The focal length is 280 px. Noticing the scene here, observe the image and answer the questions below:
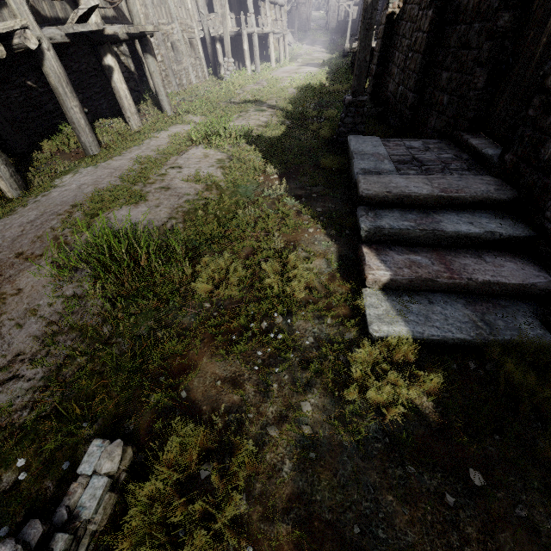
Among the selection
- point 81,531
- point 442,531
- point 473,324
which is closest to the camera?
point 81,531

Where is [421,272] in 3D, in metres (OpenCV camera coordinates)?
(1.87, -0.04, 3.52)

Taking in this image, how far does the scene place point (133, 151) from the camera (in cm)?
735

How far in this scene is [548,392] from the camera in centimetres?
256

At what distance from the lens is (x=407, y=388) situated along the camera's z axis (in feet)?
9.43

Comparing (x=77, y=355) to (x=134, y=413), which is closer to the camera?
(x=134, y=413)

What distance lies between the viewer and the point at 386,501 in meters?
2.23

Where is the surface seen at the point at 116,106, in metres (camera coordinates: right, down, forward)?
(-6.46, -6.88, 11.21)

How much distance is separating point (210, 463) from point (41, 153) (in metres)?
9.12

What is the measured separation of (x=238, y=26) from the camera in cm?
2344

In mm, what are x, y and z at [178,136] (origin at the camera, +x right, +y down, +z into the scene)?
(-2840, -4077, 8078)

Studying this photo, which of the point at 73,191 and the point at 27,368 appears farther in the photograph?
the point at 73,191

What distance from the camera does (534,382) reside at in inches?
105

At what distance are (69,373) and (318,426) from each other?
2633mm

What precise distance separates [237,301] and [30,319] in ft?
8.26

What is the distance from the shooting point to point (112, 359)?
3.05m

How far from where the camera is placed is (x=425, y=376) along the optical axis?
2789 millimetres

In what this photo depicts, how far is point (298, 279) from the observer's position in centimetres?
381

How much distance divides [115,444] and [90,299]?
6.17 feet

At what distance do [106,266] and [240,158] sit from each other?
4.43 meters

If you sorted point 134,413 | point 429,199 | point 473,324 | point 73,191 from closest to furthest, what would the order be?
point 134,413 < point 473,324 < point 429,199 < point 73,191

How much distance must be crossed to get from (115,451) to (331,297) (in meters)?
2.78

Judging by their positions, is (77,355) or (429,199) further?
(429,199)
